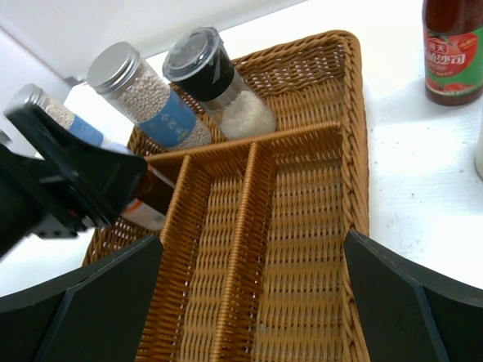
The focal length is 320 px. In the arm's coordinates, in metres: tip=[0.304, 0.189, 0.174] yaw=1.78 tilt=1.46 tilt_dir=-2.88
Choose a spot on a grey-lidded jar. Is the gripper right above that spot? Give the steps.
Grey-lidded jar: pixel (120, 75)
Where the gripper would land: (338, 309)
Offset right in the picture ≈ -0.139 m
Offset up in the picture ≈ 0.199 m
Picture right, in the arm's axes = (cos(yaw), sin(yaw)) = (cos(1.78), sin(1.78)) = (-0.208, 0.978)
Picture up, in the arm's axes = (-sin(yaw), cos(yaw)) = (-0.978, -0.208)
Move = offset right × picture right + offset up × picture up = -0.139 × (-0.208, 0.978) + 0.199 × (-0.978, -0.208) = (-0.166, -0.177) m
Goal = tip + move = (0.304, 0.189) + (-0.166, -0.177) = (0.138, 0.012) m
Length of the move = √((-0.166)² + (-0.177)²) = 0.243 m
Lined up (within 0.02 m)? 0.243 ≥ 0.02, so no
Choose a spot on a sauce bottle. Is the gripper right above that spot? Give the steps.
Sauce bottle: pixel (460, 26)
Where the gripper would land: (338, 309)
Offset right in the picture ≈ 0.140 m
Offset up in the picture ≈ 0.169 m
Picture right, in the arm's axes = (cos(yaw), sin(yaw)) = (cos(1.78), sin(1.78)) = (-0.208, 0.978)
Picture up, in the arm's axes = (-sin(yaw), cos(yaw)) = (-0.978, -0.208)
Move = offset right × picture right + offset up × picture up = 0.140 × (-0.208, 0.978) + 0.169 × (-0.978, -0.208) = (-0.194, 0.102) m
Goal = tip + move = (0.304, 0.189) + (-0.194, 0.102) = (0.110, 0.291) m
Length of the move = √((-0.194)² + 0.102²) = 0.219 m
Lined up (within 0.02 m)? 0.219 ≥ 0.02, so no
